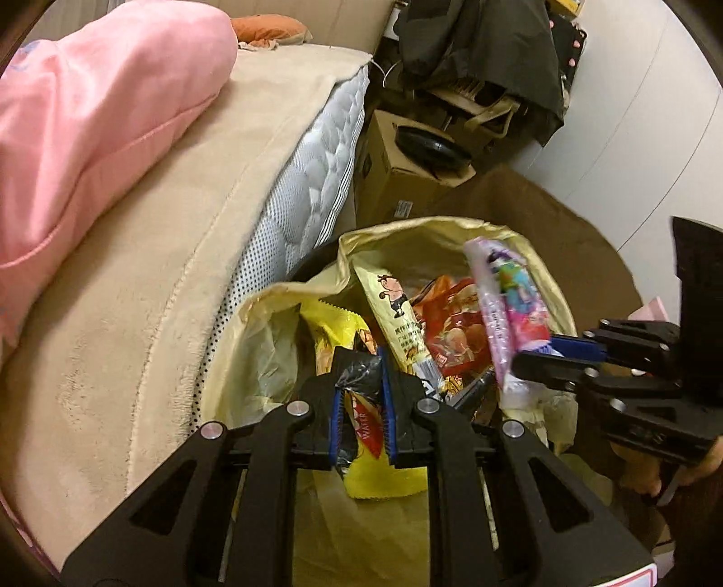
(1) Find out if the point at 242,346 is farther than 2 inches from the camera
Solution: Yes
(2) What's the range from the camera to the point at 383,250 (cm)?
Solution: 20.1 centimetres
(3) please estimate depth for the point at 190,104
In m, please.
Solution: 0.153 metres
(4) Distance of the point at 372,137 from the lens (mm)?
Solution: 812 millimetres
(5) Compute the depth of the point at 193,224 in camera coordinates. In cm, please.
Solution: 13.4 centimetres
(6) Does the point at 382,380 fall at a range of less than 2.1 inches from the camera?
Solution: No
